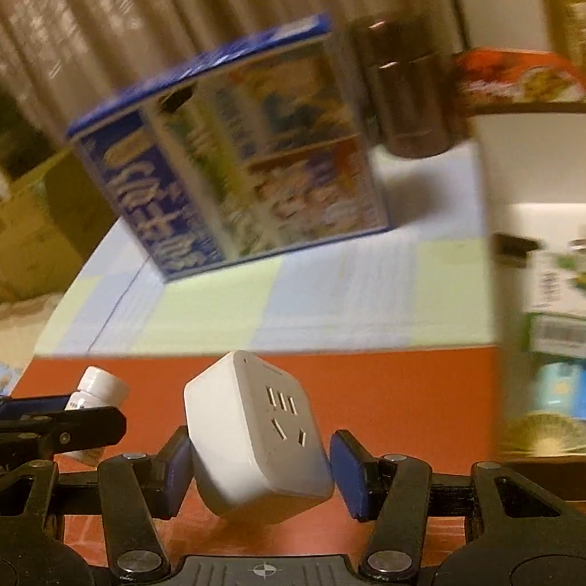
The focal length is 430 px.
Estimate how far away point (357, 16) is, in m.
1.06
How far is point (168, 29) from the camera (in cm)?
122.5
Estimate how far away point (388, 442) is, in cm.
28.5
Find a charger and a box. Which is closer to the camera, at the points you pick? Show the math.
Charger: pixel (260, 460), depth ≈ 11.2 cm
Box: pixel (235, 155), depth ≈ 38.1 cm
Comparison: 11.2 < 38.1
Closer to the camera: charger
